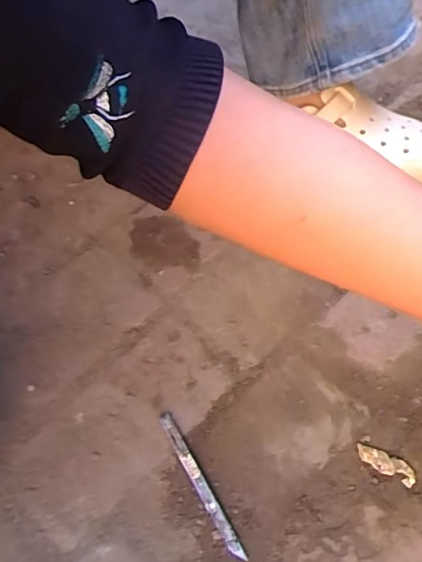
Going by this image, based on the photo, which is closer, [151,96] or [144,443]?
[151,96]

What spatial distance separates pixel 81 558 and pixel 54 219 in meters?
0.373

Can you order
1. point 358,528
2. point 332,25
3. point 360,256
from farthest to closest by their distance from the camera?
point 332,25, point 358,528, point 360,256

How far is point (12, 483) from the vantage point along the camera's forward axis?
43.4 cm

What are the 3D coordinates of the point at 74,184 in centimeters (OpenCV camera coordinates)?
(-17.8, -12.6, 59.3)

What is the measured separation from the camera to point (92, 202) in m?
0.573

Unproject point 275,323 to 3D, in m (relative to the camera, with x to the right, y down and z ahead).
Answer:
(0.070, 0.046, 0.489)

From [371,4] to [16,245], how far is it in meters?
0.462

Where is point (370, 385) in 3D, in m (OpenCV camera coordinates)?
(0.159, 0.104, 0.452)

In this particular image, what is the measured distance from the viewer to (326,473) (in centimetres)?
41.5

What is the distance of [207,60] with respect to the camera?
222mm

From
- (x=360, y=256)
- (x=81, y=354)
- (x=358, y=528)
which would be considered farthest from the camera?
(x=81, y=354)

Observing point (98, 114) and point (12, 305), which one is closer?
point (98, 114)

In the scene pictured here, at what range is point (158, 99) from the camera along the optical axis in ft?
0.673

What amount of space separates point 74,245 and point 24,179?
13.6cm

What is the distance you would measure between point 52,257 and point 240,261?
225 mm

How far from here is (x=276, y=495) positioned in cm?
40.9

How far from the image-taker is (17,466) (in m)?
0.443

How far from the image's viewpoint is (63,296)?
518 millimetres

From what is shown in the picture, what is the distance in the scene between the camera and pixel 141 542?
39.9cm

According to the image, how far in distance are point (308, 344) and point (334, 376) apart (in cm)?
4.1

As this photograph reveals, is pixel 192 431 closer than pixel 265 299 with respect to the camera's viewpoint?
Yes

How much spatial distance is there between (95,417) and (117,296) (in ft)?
0.440
